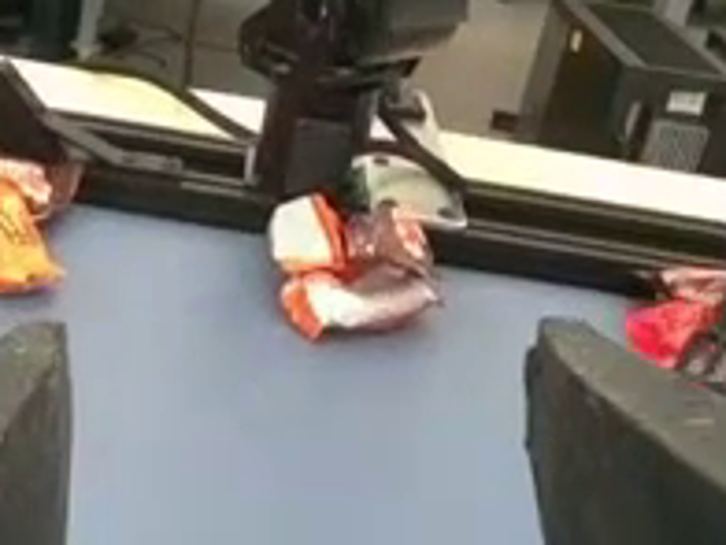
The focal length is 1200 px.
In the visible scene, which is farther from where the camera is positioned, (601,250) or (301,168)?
(601,250)

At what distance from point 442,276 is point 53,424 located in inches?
20.72

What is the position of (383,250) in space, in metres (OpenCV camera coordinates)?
(0.007, -0.011, 0.555)

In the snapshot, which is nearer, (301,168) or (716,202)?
(301,168)

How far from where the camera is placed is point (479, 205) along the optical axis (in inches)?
25.89

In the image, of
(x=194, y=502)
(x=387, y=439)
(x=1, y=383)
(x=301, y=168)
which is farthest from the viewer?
(x=301, y=168)

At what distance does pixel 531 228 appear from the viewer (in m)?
0.66

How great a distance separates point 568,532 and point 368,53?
1.566ft

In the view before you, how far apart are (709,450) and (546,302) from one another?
1.750 ft

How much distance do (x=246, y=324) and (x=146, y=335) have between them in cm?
4.9

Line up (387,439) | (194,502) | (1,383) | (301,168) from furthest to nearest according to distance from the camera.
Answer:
(301,168) > (387,439) > (194,502) > (1,383)

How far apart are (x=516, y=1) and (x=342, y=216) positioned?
3351 mm

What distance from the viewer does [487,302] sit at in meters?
0.60

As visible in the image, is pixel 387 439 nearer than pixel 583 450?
No

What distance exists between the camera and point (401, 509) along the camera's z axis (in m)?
0.45

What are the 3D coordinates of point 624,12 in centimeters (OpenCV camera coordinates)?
(52.7, -53.7, 251.9)

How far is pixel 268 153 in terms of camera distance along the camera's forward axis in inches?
23.77

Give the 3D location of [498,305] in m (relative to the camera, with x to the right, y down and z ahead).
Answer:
(0.063, 0.015, 0.600)

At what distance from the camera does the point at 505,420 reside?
0.52m

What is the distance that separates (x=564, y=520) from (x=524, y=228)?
1.839 ft

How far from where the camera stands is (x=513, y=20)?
364.6 cm

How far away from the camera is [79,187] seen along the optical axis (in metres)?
0.59

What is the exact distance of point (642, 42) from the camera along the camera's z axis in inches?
92.20
